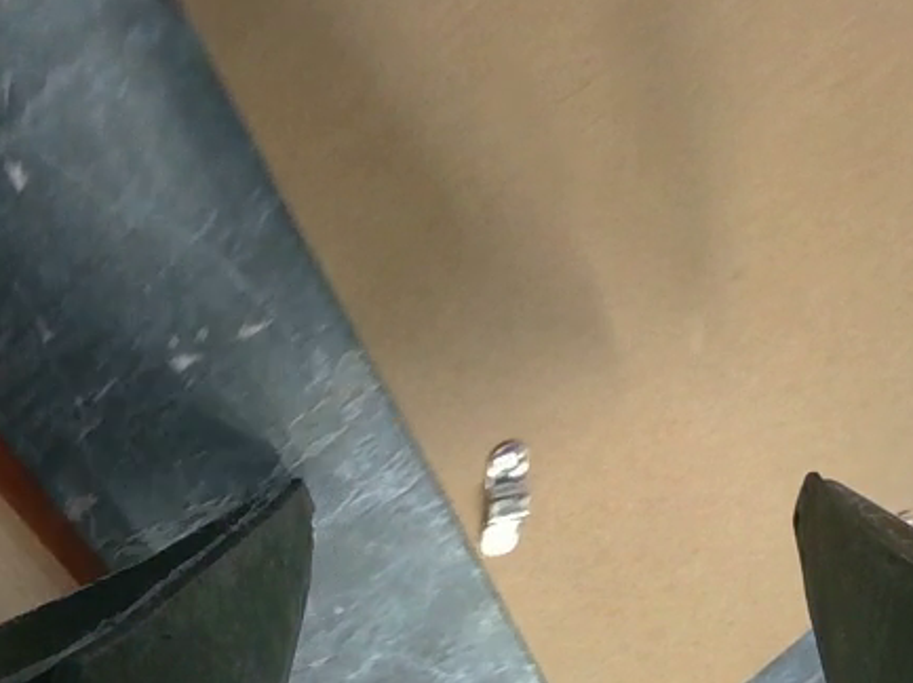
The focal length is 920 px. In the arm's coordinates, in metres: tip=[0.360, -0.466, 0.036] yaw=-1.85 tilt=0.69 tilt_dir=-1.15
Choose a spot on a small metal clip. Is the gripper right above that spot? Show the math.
Small metal clip: at (507, 498)
Where the gripper would land: (486, 439)
Error right in the picture ≈ 0.004 m
Error up in the picture ≈ -0.014 m
Picture right, in the arm's axes = (cos(yaw), sin(yaw)) = (cos(-1.85), sin(-1.85)) = (-0.276, -0.961)
Picture up, in the arm's axes = (-sin(yaw), cos(yaw)) = (0.961, -0.276)
Move = error right · picture right + error up · picture up = 0.004 · (-0.276, -0.961) + (-0.014) · (0.961, -0.276) = (-0.015, 0.000) m
Target = tip + move = (0.360, -0.466) + (-0.015, 0.000) = (0.345, -0.466) m
Distance to move = √((-0.015)² + 0.000²) = 0.015 m
Lined up (within 0.02 m)? 0.015 < 0.02, so yes
